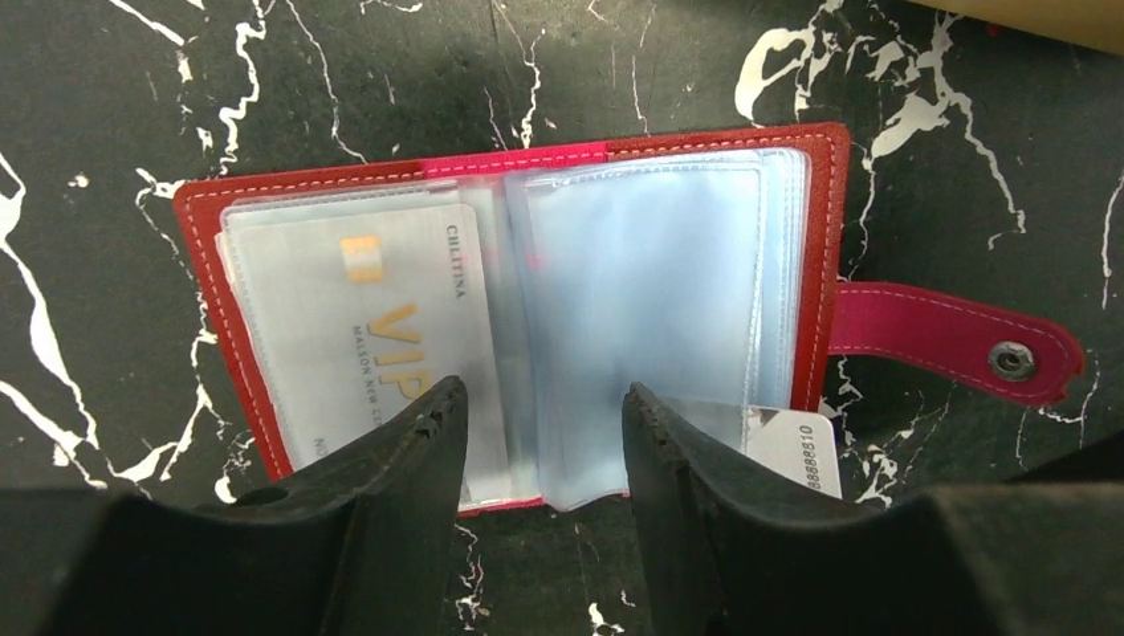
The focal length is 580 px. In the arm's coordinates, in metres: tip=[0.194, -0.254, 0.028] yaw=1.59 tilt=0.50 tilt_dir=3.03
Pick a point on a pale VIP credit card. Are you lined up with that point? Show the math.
Pale VIP credit card: at (357, 285)
Where the gripper would land: (542, 390)
Gap right in the picture ≈ -0.043 m
Gap up in the picture ≈ 0.030 m
Picture right, in the arm's axes = (cos(yaw), sin(yaw)) = (cos(1.59), sin(1.59)) = (-0.019, 1.000)
Picture up, in the arm's axes = (-sin(yaw), cos(yaw)) = (-1.000, -0.019)
Move = gap right × picture right + gap up × picture up = -0.043 × (-0.019, 1.000) + 0.030 × (-1.000, -0.019) = (-0.029, -0.044) m
Target = tip + move = (0.194, -0.254) + (-0.029, -0.044) = (0.165, -0.298) m
Length of the move = √((-0.029)² + (-0.044)²) = 0.053 m
Lined up (within 0.02 m)? 0.053 ≥ 0.02, so no
